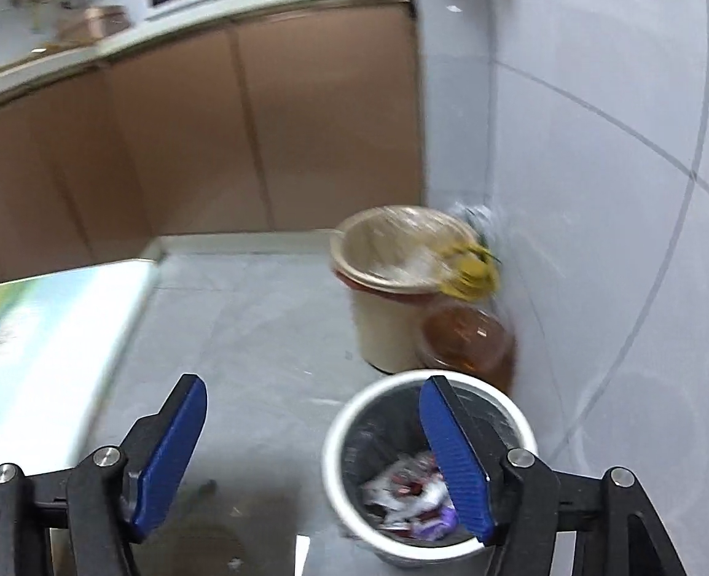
Which has the larger distance to the camera, point (19,404) or point (306,69)?
Point (306,69) is more distant.
Which has the larger distance to the camera, point (565,337) or point (467,140)?
Point (467,140) is more distant.
Which has the larger distance to the camera, point (376,514) or point (377,18)?
Point (377,18) is more distant.
Give me the direct distance from point (19,404) to point (565,337).
Just about 56.3 centimetres.
how far is it point (467,140) to point (376,514)
They're about 70.4 centimetres apart.
Measure how far point (377,18) and point (5,260) are from each other.
Around 103.5 centimetres, point to point.
camera to point (5,260) distance pls
58.6 centimetres, roughly.
